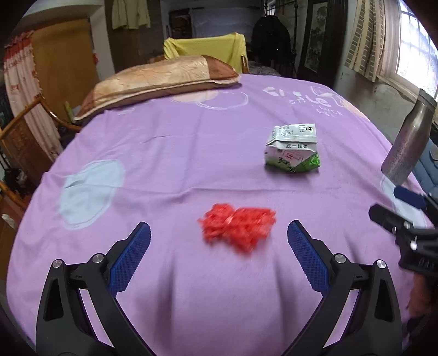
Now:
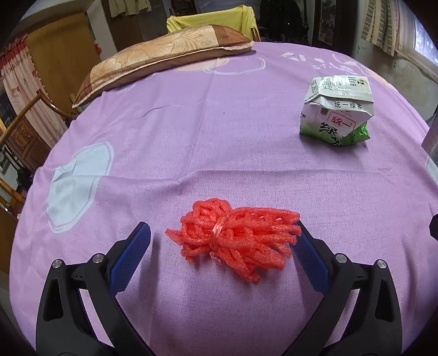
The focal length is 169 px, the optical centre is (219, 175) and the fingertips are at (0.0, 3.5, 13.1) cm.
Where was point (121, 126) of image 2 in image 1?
[129, 147]
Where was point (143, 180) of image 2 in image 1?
[153, 192]
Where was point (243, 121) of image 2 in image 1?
[226, 153]
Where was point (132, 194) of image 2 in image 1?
[146, 201]
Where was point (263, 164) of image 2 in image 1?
[236, 185]
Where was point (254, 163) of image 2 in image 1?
[230, 184]
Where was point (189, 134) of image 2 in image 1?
[185, 161]
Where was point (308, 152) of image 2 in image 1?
[268, 177]
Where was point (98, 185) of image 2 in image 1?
[115, 194]
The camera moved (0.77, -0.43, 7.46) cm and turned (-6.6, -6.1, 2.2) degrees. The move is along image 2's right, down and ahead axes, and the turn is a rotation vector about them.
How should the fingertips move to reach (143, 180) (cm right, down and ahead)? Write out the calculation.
Match in image 1: (153, 192)
Lens distortion: small
Corrected for the turn = (153, 192) rotated by (6.6, 6.1, -2.2) degrees = (174, 174)
Parallax in x = 174 - 143 = 31 px
Pixels from centre = 174 - 219 = -45 px
Depth = (focal length × move right - pixels from centre × move ahead) / parallax = (169 × 0.77 - (-45) × 7.46) / 31 = (130.13 - (-335.7)) / 31 = 465.83 / 31 = 15.0 cm
Right of the camera ≈ -7.3 cm
Down from the camera ≈ 0.5 cm
From the fingertips = (right, down, depth) - fingertips = (-7.3, 0.5, 15.0) - (0.0, 3.5, 13.1) = (-7.3, -3.0, 1.9) cm
Between the fingers? no
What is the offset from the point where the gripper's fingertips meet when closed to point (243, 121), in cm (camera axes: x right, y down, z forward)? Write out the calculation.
Match in image 1: (226, 153)
Lens distortion: too large to triangulate
Depth by eye ≈ 18.8 cm
Right of the camera ≈ 2.7 cm
Down from the camera ≈ -6.3 cm
From the fingertips = (right, down, depth) - fingertips = (2.7, -6.3, 18.8) - (0.0, 3.5, 13.1) = (2.7, -9.8, 5.7) cm
Between the fingers? no
